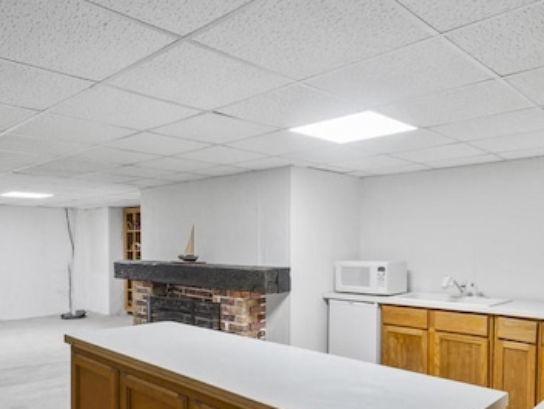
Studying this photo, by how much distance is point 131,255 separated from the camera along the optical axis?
9.02 metres

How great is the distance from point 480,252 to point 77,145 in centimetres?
366

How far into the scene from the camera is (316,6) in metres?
1.53

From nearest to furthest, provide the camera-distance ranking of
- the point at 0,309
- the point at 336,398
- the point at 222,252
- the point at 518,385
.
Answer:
the point at 336,398, the point at 518,385, the point at 222,252, the point at 0,309

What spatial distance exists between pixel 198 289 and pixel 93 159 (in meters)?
1.79

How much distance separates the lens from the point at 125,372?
212cm

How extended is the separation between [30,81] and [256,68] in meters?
1.01

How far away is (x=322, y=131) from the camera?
3.19 m

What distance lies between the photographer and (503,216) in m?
4.47

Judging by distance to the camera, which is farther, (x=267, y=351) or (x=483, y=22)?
(x=267, y=351)

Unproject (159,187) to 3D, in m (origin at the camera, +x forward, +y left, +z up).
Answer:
(5.80, 1.39, 0.20)

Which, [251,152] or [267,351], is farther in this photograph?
[251,152]

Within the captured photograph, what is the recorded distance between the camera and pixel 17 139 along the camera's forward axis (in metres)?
3.24

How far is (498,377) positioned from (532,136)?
1818mm

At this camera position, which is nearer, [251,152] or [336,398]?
[336,398]

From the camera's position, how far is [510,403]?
146 inches

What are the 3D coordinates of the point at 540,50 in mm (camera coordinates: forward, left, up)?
(1931, -1016, 582)

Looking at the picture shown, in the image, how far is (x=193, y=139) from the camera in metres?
3.32

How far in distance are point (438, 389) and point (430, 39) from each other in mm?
1245

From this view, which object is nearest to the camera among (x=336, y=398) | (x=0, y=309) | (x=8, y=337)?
(x=336, y=398)

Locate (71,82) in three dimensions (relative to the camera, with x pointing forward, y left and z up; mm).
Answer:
(2134, 905, 543)

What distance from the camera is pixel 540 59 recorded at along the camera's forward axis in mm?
2029

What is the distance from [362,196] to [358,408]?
405 centimetres
